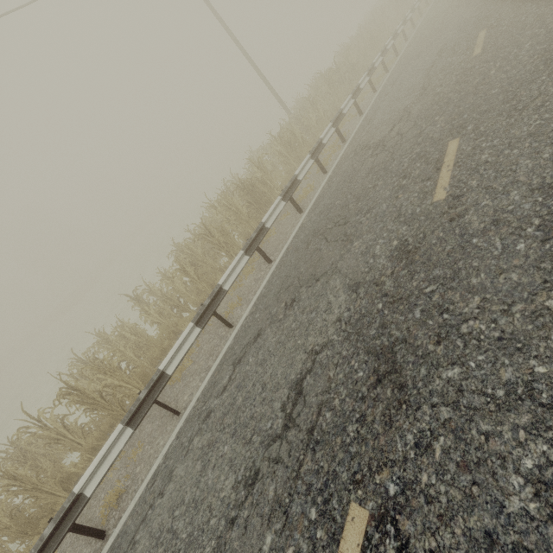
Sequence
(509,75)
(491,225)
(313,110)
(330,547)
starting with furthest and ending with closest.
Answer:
(313,110) > (509,75) > (491,225) > (330,547)

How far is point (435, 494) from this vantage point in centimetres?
209

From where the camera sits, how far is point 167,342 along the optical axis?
761 cm

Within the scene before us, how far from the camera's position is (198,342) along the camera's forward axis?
23.1 feet

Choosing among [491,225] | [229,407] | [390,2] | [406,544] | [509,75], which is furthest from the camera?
[390,2]

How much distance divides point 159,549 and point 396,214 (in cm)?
579

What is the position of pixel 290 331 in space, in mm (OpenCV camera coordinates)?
(234, 900, 4535)

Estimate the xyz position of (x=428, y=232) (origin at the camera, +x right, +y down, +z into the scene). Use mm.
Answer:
(2168, -624, 3953)

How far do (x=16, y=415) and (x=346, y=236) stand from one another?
87.2 ft

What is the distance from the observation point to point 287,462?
303cm

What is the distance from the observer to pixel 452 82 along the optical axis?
687 centimetres

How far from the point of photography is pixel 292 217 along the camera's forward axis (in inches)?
338

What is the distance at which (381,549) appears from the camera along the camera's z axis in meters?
2.08

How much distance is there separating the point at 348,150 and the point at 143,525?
9845mm

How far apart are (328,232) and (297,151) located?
6677mm

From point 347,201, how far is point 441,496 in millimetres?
5431

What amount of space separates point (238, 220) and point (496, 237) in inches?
292

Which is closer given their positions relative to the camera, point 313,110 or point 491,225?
point 491,225

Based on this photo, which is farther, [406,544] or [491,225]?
[491,225]

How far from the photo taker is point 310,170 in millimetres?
10617

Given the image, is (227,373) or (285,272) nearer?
(227,373)

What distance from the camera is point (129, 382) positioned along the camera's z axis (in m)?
6.43
